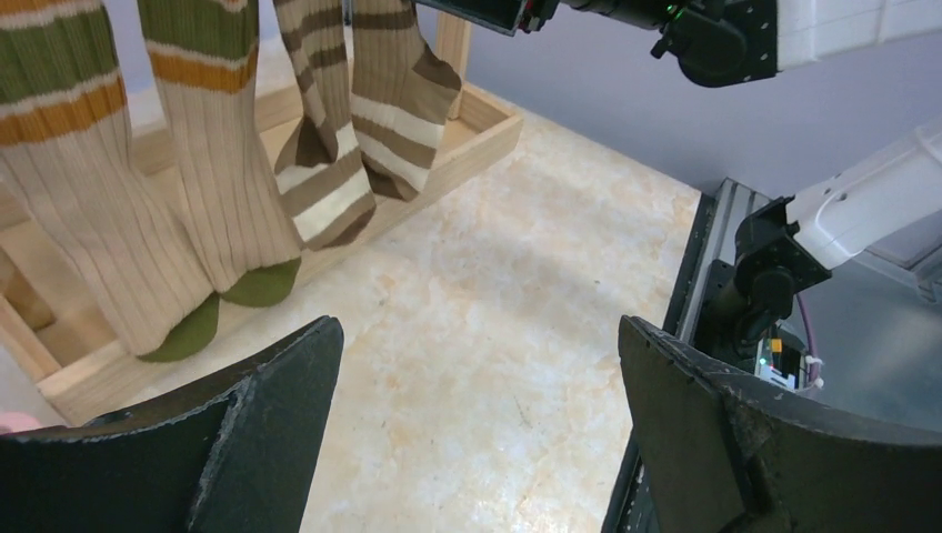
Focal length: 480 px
**Counting the clipped striped sock at (73, 180) and the cream-and-brown banded sock at (407, 83), how many lie further left in the image than the cream-and-brown banded sock at (407, 83): none or one?**
one

**In a mirror-image copy of the picture, is the clipped striped sock at (73, 180) farther right than the cream-and-brown banded sock at (407, 83)?**
yes

